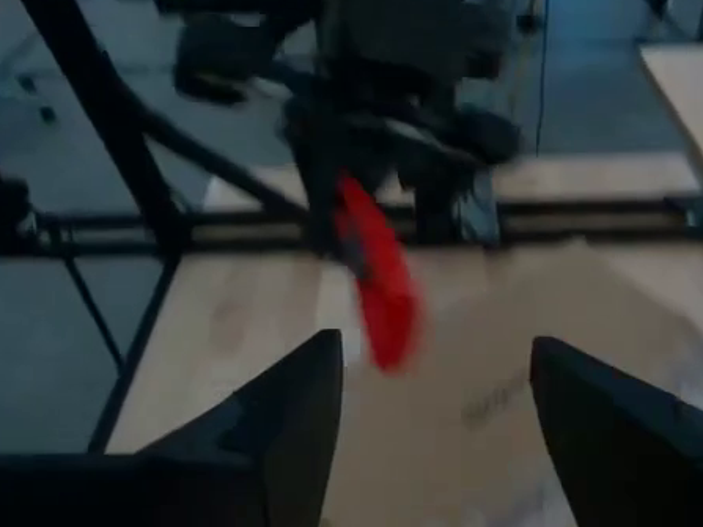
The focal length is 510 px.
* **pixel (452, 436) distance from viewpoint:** 0.342 m.
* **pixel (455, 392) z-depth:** 0.364 m.
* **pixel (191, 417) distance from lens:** 0.573 m.
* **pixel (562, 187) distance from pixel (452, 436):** 0.512 m.
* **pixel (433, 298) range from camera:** 0.632 m.
